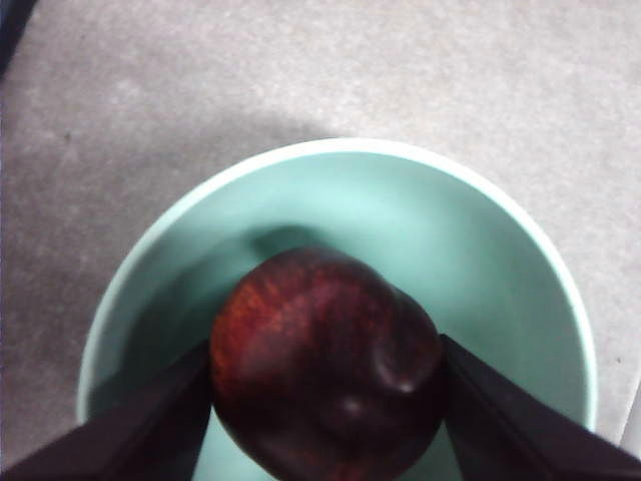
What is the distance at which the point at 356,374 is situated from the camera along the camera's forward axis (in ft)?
0.300

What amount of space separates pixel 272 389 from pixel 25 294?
0.111 m

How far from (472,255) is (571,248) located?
0.062 meters

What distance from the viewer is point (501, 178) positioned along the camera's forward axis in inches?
6.74

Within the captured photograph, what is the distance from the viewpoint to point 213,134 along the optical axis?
6.38 inches

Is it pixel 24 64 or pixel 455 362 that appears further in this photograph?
pixel 24 64

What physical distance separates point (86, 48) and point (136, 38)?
0.017 metres

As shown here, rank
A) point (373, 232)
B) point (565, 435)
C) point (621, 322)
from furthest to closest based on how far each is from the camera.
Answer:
point (621, 322) → point (373, 232) → point (565, 435)

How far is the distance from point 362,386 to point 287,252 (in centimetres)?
3.9

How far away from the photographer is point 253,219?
133 millimetres

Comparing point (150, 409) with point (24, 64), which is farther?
point (24, 64)

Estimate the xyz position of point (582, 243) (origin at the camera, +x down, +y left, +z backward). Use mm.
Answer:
(1, -96, -173)

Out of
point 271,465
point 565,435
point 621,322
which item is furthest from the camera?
point 621,322

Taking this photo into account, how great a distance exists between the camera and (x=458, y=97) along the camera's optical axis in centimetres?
17.1

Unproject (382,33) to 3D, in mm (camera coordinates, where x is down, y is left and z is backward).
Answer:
(-77, -20, -169)

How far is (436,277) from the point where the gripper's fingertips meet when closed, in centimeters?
4.7

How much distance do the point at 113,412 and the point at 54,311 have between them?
0.089m

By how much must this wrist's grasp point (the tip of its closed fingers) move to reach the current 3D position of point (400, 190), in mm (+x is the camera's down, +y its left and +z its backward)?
(-44, -20, -8)

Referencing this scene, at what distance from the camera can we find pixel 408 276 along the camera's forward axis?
156mm

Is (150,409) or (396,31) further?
(396,31)

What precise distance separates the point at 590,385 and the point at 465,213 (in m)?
0.053

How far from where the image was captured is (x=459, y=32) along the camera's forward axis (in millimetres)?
172

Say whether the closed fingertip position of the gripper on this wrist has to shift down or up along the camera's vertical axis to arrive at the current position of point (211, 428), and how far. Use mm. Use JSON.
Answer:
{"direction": "down", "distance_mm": 29}

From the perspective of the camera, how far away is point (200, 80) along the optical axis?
6.39 inches

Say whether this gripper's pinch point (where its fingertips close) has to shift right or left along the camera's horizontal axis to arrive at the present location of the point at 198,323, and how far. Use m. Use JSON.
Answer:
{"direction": "left", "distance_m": 0.042}

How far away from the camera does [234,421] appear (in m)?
0.098

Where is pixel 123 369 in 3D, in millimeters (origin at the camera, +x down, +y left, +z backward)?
(32, 51, -113)
